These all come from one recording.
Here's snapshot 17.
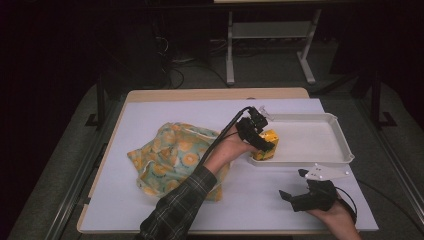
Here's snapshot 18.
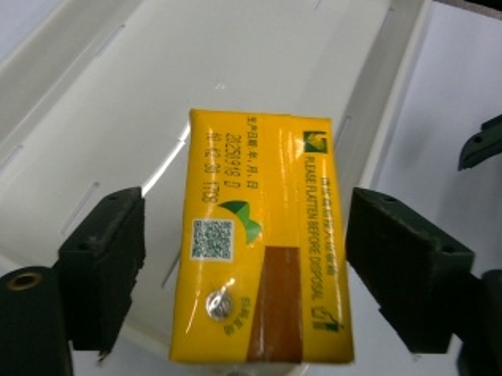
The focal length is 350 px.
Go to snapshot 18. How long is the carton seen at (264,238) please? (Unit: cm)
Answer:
6.2
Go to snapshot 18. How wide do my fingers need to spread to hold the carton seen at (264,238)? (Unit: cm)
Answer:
3.9
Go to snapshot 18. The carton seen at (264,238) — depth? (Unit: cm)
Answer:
8.3
